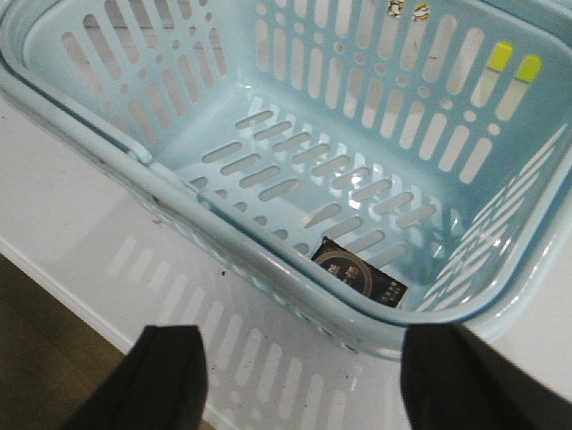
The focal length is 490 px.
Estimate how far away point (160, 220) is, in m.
0.425
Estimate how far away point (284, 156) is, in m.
0.448
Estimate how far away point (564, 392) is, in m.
0.361
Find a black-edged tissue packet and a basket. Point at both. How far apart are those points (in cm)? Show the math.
Black-edged tissue packet: pixel (362, 277), depth ≈ 36.5 cm
Basket: pixel (433, 137), depth ≈ 39.4 cm
Difference across the image ≈ 12.5 cm
Depth difference = 39.4 - 36.5 = 2.9 cm
Straight-line distance = sqrt(difference across the image^2 + depth difference^2) = sqrt(12.5^2 + 2.9^2) = 12.8 cm
